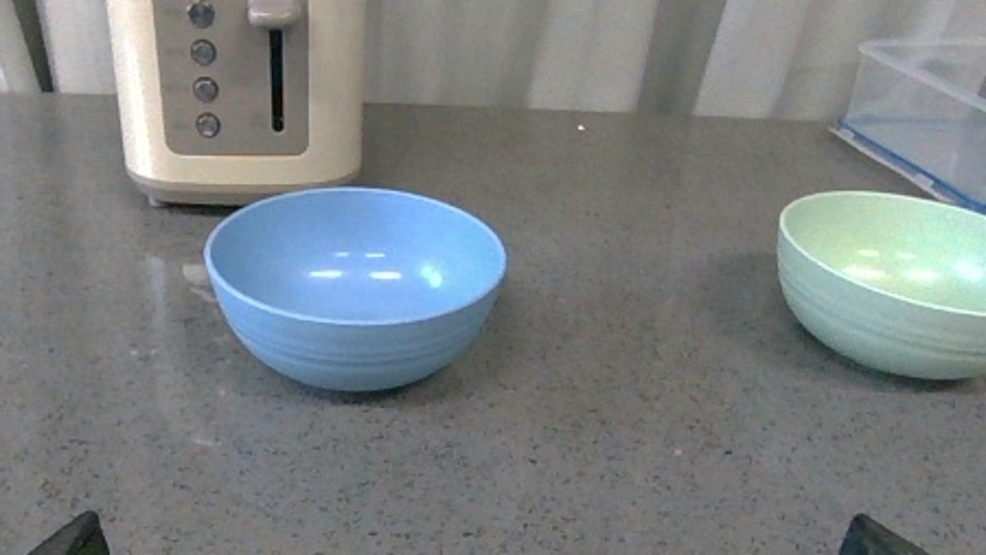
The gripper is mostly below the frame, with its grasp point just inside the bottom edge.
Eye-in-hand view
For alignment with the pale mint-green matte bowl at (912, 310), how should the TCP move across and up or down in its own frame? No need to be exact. To center the pale mint-green matte bowl at (912, 310) on the tool axis, the gripper moves 22cm to the right and 10cm down.
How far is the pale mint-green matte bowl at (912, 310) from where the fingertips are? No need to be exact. Around 36cm to the pale mint-green matte bowl at (912, 310).
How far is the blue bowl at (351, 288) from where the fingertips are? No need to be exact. Around 36cm to the blue bowl at (351, 288).
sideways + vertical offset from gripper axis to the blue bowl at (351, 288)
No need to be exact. Aligning the claw with the blue bowl at (351, 288) in the end effector's frame takes 2cm to the left and 13cm down.
